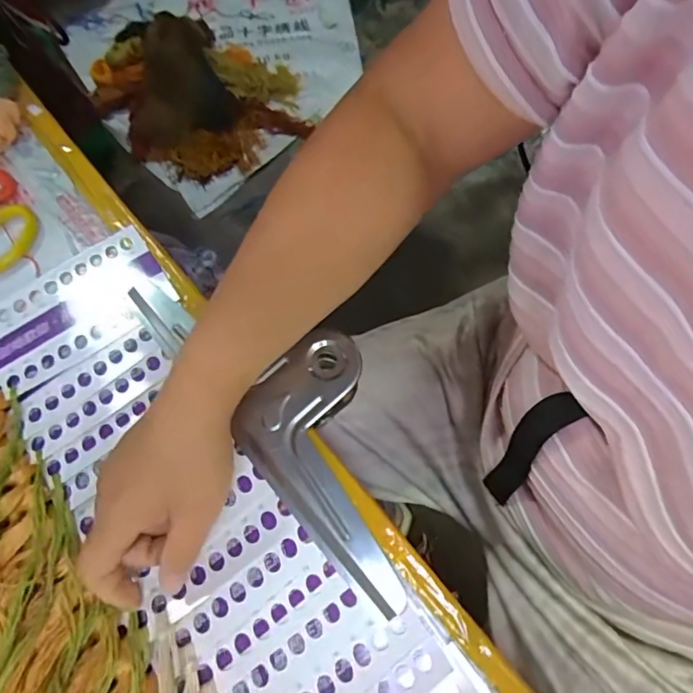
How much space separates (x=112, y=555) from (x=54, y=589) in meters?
0.059

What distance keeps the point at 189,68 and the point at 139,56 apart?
11.5 cm

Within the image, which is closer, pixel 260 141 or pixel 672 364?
pixel 672 364

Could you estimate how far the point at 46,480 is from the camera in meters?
0.337

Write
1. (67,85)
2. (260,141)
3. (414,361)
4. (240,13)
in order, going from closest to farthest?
(414,361) < (67,85) < (260,141) < (240,13)

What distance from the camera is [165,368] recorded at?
367 millimetres

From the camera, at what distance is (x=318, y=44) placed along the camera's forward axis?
4.083 ft

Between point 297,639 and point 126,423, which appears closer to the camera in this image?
point 297,639

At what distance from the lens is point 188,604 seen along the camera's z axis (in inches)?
12.34

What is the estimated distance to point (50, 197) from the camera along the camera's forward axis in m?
0.417

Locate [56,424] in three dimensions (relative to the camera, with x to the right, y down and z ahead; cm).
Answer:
(-20.8, 5.6, 35.3)

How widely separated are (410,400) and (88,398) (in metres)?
0.270

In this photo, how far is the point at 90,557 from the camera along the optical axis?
284 mm

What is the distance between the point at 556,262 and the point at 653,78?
117 millimetres

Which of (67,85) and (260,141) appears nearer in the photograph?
(67,85)

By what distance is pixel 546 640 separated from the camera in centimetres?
42.4

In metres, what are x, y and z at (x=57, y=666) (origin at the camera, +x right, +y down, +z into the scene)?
(-0.161, 0.178, 0.282)

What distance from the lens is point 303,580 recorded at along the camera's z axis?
0.321m

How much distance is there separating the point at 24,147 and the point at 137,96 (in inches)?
33.94

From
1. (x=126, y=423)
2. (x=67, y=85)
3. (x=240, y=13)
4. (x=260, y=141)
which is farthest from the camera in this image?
(x=240, y=13)

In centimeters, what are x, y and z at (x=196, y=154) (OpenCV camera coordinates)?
(-35.0, -44.8, 112.2)

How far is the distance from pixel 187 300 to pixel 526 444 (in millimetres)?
269

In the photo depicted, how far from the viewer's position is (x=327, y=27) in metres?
1.263
